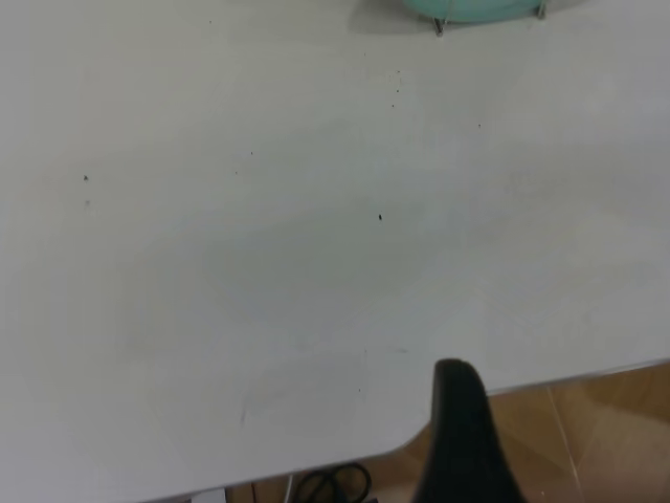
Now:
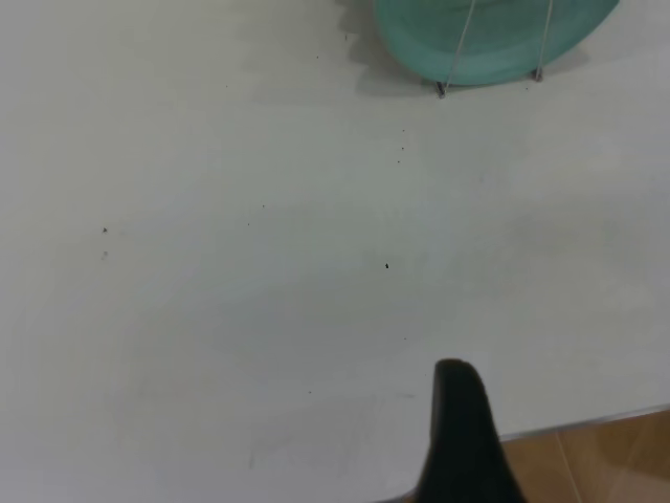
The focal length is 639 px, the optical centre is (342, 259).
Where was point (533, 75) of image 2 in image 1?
[535, 13]
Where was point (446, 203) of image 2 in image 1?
[442, 151]
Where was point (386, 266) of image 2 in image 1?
[379, 217]
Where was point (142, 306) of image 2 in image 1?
[128, 257]
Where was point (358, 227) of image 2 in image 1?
[351, 176]
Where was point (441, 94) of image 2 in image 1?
[438, 32]
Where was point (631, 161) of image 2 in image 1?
[635, 107]
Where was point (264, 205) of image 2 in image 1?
[252, 152]
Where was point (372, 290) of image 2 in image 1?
[364, 242]
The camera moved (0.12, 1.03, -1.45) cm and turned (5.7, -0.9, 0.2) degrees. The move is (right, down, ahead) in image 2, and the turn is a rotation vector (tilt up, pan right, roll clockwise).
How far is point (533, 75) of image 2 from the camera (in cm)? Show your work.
Match in image 1: (535, 13)
Lens distortion: small
Corrected for the turn = (535, 13) rotated by (-5.7, 0.9, -0.2) degrees = (539, 82)
Parallax in y = 82 - 75 = 7 px, too small to triangulate
Estimated depth ≈ 54.8 cm
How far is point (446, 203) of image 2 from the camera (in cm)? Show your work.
Match in image 1: (442, 151)
Lens distortion: small
Corrected for the turn = (442, 151) rotated by (-5.7, 0.9, -0.2) degrees = (451, 215)
Parallax in y = 215 - 203 = 12 px
Pixels from centre = 215 - 259 = -44 px
Depth = (focal length × move down - pixels from centre × move ahead) / parallax = (639 × 1.03 - (-44) × (-1.45)) / 12 = (658.17 - 63.8) / 12 = 594.37 / 12 = 49.5 cm
